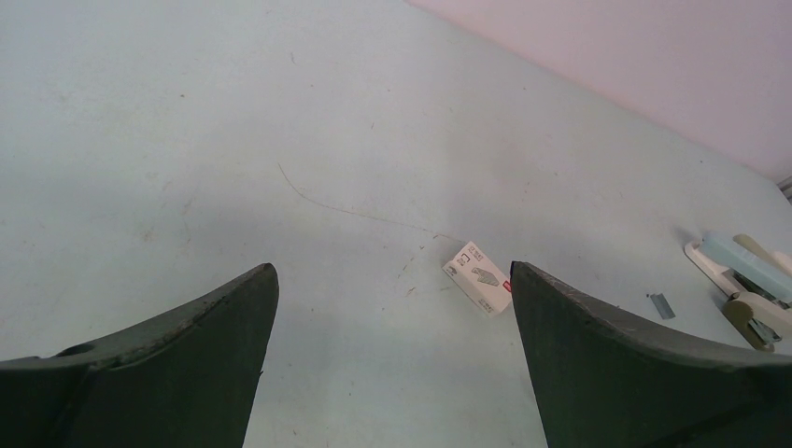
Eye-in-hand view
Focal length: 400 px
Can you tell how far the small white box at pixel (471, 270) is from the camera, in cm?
30.8 centimeters
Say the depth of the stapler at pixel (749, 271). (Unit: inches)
17.6 inches
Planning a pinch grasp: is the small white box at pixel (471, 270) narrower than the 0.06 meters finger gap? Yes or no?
yes
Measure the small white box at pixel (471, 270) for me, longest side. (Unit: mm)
52 millimeters
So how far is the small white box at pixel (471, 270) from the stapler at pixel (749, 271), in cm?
36.7 centimeters
